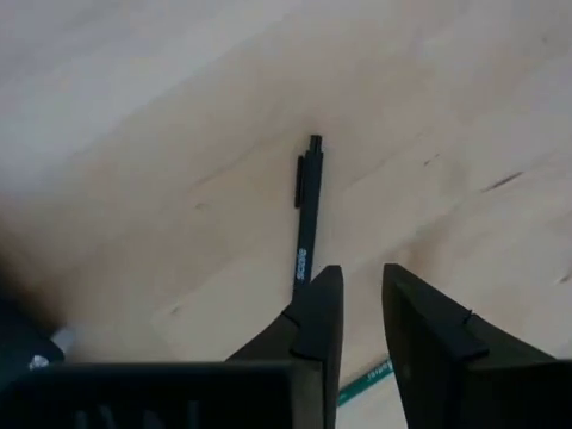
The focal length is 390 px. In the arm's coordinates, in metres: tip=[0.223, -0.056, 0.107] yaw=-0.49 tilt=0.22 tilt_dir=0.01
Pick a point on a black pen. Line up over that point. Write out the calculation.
Black pen: at (305, 215)
Where the gripper would land: (303, 204)
Error right in the image ≈ 0.001 m
Error up in the image ≈ -0.006 m
Image right, in the arm's axes = (cos(yaw), sin(yaw)) = (cos(-0.49), sin(-0.49)) = (0.882, -0.471)
Image up, in the arm's axes = (-sin(yaw), cos(yaw)) = (0.471, 0.882)
Move = error right × image right + error up × image up = 0.001 × (0.882, -0.471) + (-0.006) × (0.471, 0.882) = (-0.002, -0.006) m
New position = tip + move = (0.223, -0.056) + (-0.002, -0.006) = (0.221, -0.062) m
Distance to move = √((-0.002)² + (-0.006)²) = 0.006 m
Lined up to begin with (within 0.02 m)? 0.006 < 0.02, so yes
